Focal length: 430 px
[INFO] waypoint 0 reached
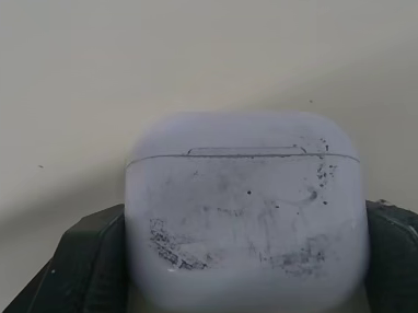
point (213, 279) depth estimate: 7.9 cm.
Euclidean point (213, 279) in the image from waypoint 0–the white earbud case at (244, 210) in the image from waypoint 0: 1.4 cm.
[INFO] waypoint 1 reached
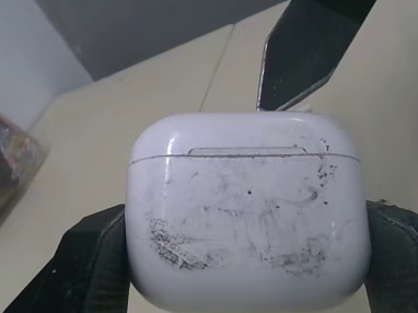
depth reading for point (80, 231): 8.0 cm.
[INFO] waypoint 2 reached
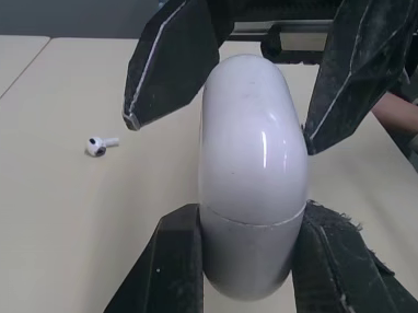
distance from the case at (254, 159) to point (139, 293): 2.9 cm.
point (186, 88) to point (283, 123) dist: 5.8 cm.
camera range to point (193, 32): 13.4 cm.
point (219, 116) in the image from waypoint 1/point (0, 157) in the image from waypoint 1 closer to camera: Point (219, 116) in the image from waypoint 1.
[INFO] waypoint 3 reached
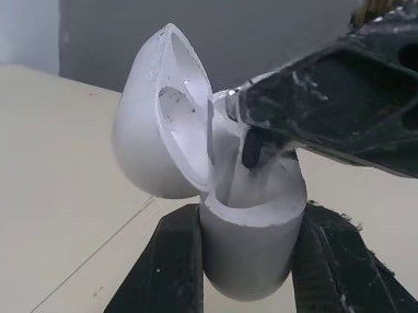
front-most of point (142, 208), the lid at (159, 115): The lid at (159, 115).
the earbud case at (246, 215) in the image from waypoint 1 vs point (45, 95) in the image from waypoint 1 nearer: The earbud case at (246, 215) in the image from waypoint 1.
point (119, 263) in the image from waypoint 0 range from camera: 8.4 cm.
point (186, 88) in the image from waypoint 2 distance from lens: 13.2 cm.
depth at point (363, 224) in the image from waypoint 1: 8.6 cm.
